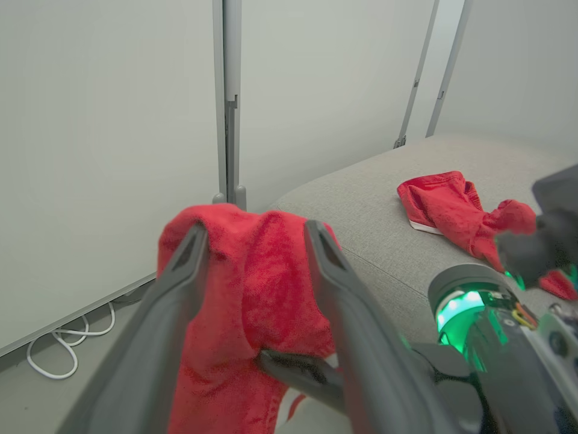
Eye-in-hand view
Of the point at column 256, row 320 and the garment at pixel column 444, row 201, which sits deeper in the scene? the garment at pixel column 444, row 201
Find how much deeper the point at column 18, row 68 is than the cloth at pixel column 254, row 276 in this image. Roughly is fine. by 28 cm
Can you tell me whether the point at column 273, row 137 or the point at column 568, row 105 is closer to the camera? Going with the point at column 273, row 137.
